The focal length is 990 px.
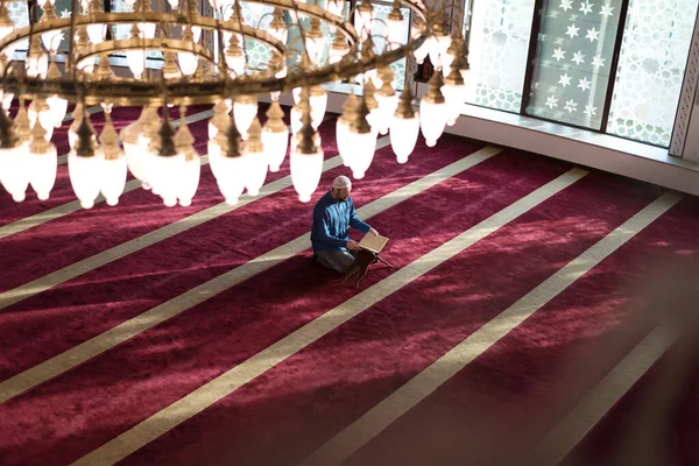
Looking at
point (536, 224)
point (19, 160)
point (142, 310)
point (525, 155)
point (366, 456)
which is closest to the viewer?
point (19, 160)

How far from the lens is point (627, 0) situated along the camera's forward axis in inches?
339

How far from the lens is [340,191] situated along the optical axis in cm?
666

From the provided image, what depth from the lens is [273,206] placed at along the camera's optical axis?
788 centimetres

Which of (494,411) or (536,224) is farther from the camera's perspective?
(536,224)

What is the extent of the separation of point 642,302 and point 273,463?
2996 millimetres

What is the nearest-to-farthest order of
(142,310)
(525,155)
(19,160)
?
(19,160) → (142,310) → (525,155)

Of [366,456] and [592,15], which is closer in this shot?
[366,456]

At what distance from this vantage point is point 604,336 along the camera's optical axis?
20.6ft

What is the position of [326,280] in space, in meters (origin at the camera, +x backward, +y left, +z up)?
(-6.79, 0.16, -0.32)

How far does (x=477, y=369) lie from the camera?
5.85 meters

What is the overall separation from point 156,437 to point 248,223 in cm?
270

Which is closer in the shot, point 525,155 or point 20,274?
point 20,274

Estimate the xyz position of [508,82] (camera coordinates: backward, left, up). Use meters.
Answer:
(-9.50, -1.53, 1.45)

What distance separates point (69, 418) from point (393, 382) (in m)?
1.80

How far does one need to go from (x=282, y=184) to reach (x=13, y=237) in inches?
87.8

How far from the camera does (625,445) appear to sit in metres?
5.28

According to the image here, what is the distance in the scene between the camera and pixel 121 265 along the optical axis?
6.85 metres

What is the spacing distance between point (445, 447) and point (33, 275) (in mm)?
3144

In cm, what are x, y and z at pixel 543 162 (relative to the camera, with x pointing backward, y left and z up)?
(-916, -180, 65)

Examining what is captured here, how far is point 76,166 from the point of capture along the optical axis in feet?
9.11

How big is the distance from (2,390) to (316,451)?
1.79m

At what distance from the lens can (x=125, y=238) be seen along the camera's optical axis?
286 inches
